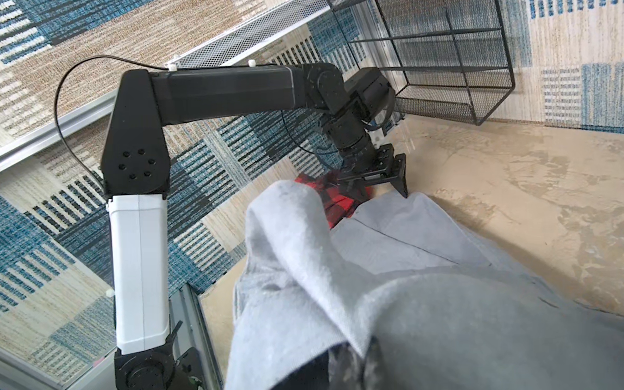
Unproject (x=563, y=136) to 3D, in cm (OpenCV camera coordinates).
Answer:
(46.4, -10.1, 50.6)

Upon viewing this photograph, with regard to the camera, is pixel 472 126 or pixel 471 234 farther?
pixel 472 126

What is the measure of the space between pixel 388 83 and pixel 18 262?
0.738m

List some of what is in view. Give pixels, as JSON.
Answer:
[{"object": "black wire shelf", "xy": [439, 28]}]

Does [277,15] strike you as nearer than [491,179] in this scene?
No

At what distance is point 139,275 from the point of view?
0.391 m

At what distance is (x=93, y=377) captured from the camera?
72.0cm

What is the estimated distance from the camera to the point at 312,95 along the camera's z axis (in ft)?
1.380

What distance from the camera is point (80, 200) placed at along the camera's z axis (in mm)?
684

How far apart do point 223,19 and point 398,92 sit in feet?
1.476

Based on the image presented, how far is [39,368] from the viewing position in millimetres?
730

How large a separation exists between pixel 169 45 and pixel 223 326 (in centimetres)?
53.2

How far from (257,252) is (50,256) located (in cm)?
73.7

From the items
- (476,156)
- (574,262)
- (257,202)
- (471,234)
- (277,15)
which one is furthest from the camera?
(277,15)

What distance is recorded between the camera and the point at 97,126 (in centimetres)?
66.4

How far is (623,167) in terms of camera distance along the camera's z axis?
39.9 centimetres

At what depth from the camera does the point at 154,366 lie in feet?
1.414

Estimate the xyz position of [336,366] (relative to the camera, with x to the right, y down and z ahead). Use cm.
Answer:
(0.7, 4.1, 8.2)
